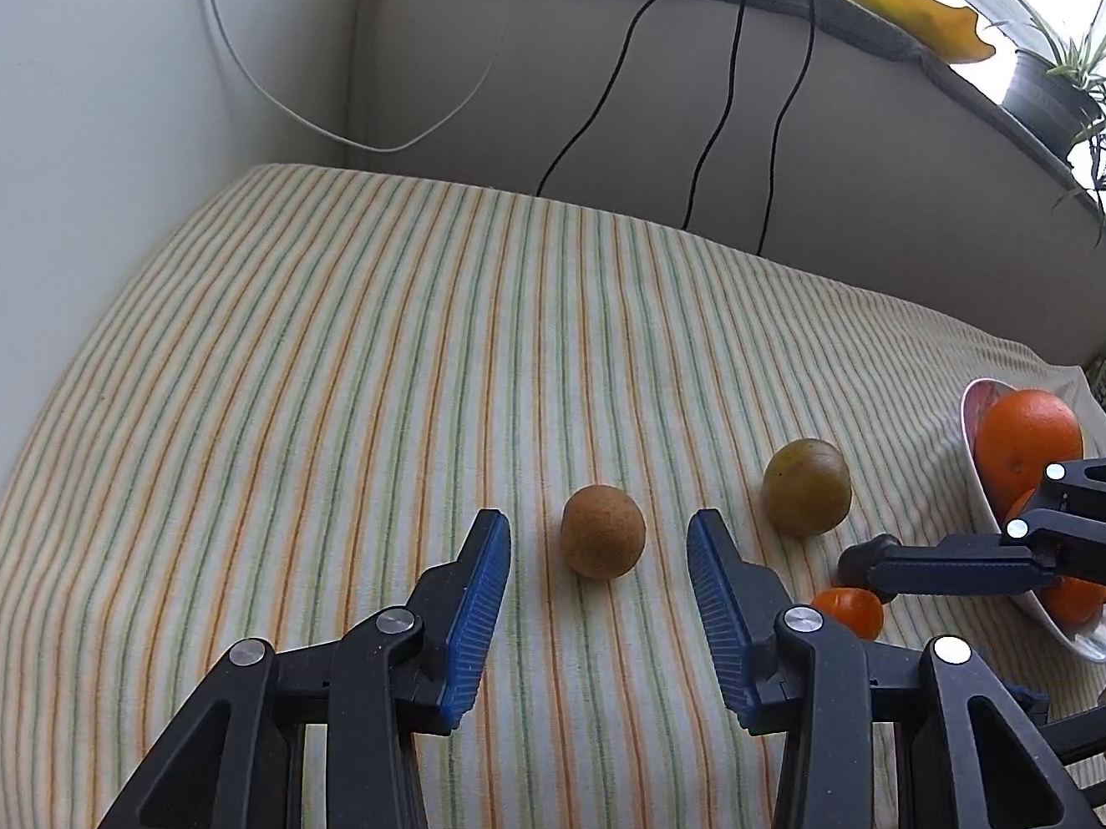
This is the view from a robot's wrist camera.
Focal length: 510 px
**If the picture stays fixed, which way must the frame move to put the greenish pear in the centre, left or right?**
right

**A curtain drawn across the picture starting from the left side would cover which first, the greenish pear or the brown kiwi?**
the brown kiwi

